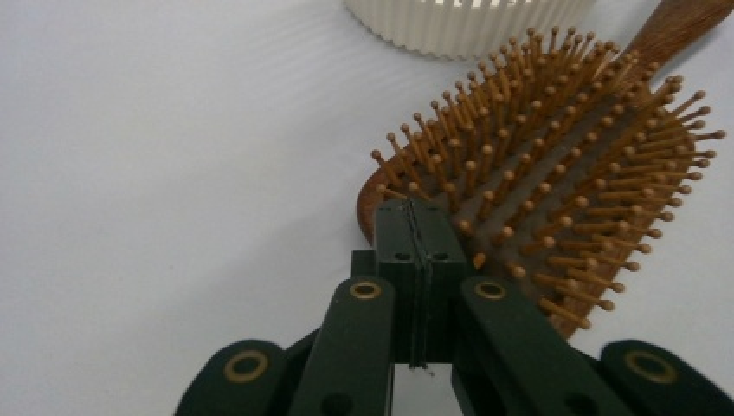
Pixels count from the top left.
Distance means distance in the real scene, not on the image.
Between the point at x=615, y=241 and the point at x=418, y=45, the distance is 13.2 cm.
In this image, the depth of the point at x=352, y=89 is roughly 18.1 cm.
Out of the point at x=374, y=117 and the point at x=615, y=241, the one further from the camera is the point at x=374, y=117.
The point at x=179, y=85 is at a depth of 18.1 cm.
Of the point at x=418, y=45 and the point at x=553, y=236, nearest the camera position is the point at x=553, y=236.
